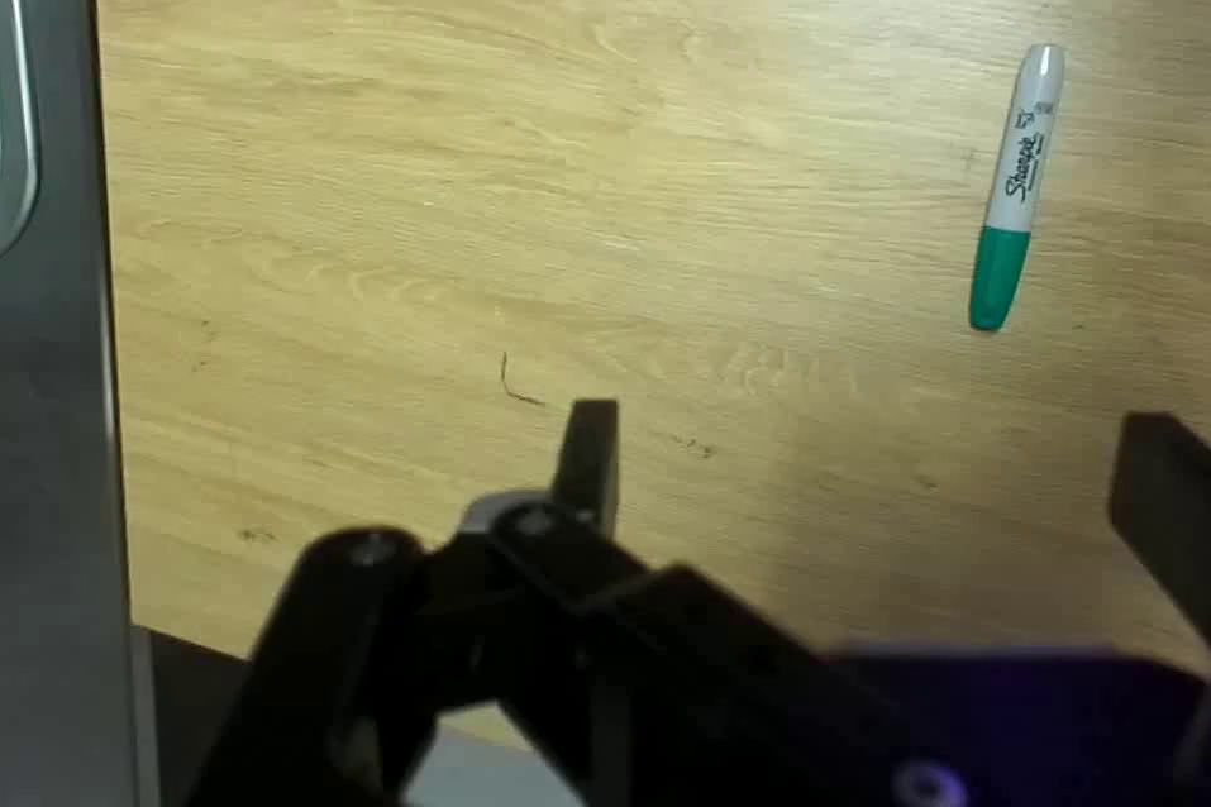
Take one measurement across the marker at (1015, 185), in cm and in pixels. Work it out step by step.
Actual size: about 14.0 cm
Edges: (984, 331), (1047, 44)
Size in pixels = sqrt((1047 - 984)^2 + (331 - 44)^2) = 294 px
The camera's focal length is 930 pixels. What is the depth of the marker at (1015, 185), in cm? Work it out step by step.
Distance = focal length * actual size / size in pixels = 930 * 14.0 / 294 = 44.3 cm
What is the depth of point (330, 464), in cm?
61.8
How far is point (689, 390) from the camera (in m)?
0.53
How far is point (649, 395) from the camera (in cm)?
54.2
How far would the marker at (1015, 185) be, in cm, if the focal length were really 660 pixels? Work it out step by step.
Distance = focal length * actual size / size in pixels = 660 * 14.0 / 294 = 31.4 cm
